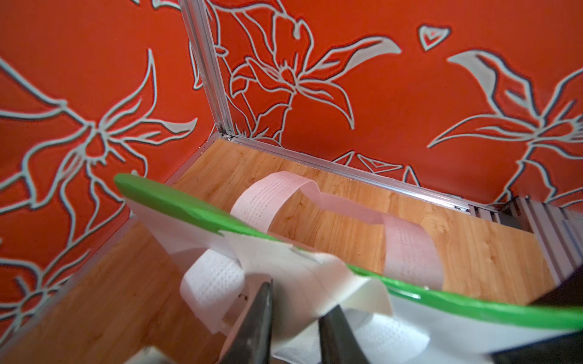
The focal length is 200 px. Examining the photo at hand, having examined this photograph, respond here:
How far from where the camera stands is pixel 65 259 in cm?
32.6

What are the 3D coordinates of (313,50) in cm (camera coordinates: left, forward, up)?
(-3.5, 39.5, 22.7)

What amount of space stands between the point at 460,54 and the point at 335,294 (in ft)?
1.360

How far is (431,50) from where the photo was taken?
1.088 ft

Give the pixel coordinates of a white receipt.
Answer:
[293, 267]

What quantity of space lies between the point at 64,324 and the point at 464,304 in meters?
0.460

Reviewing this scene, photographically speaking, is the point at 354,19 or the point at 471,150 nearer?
the point at 354,19

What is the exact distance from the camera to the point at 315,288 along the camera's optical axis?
0.247 ft

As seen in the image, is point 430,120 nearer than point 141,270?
No

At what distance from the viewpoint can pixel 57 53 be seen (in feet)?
0.862

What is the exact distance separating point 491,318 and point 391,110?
0.411 metres

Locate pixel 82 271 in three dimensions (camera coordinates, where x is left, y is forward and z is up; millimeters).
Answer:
(356, 341, -150)

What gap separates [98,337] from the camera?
0.274 meters

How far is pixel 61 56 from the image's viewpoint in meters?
0.266

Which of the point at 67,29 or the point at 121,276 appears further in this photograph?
the point at 121,276

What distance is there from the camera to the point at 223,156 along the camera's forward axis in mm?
500

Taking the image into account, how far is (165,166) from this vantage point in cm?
46.1

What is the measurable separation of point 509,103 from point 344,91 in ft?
0.896
